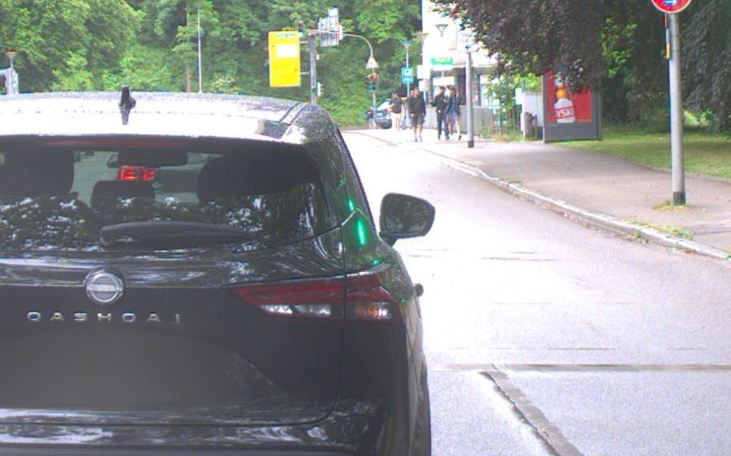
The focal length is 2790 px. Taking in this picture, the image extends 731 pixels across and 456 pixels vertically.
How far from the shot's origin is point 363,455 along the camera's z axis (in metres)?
7.52

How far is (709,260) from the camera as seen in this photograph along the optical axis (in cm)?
2749

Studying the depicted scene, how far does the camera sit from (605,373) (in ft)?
56.7

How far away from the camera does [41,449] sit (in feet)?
24.4

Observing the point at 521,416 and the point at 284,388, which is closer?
the point at 284,388

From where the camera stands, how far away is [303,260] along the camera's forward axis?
24.4 ft

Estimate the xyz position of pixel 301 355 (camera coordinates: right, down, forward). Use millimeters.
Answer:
(-169, 336, 7442)

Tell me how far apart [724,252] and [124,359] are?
22337mm

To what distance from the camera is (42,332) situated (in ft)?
24.4

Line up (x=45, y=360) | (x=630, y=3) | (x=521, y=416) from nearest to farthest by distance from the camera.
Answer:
(x=45, y=360) < (x=521, y=416) < (x=630, y=3)

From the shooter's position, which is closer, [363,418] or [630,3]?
[363,418]

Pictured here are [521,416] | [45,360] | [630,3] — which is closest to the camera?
[45,360]

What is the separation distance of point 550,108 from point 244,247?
2832 inches

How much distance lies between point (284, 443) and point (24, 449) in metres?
0.70

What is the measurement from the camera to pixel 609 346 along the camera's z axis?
1859cm

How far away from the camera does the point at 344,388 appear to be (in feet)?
24.5

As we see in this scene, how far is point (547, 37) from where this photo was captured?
62311 millimetres

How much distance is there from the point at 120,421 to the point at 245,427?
334 millimetres

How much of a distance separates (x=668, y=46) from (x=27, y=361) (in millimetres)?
58531

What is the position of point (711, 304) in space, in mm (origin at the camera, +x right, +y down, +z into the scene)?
(2750, 604, 22363)

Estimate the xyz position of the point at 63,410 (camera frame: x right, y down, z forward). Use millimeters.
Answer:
(-811, 488, 7480)

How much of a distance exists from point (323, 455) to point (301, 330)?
0.34 metres
